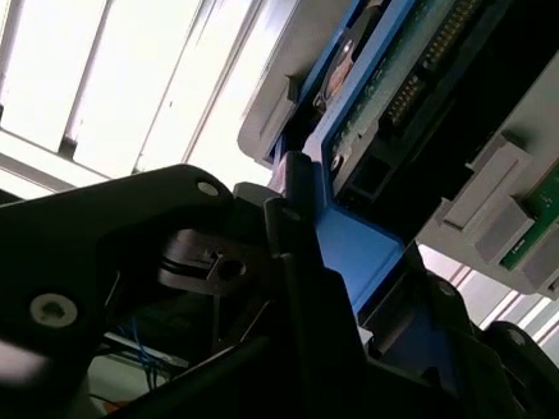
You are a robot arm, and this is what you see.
distance to the spot at pixel x=430, y=100 minus distance to the spot at pixel x=86, y=226 = 2.6 cm
camera distance difference the spot at pixel x=375, y=248 vs the spot at pixel x=297, y=299 = 3.7 cm
nearer item, the spot at pixel x=196, y=74 vs the spot at pixel x=441, y=298 = The spot at pixel x=441, y=298
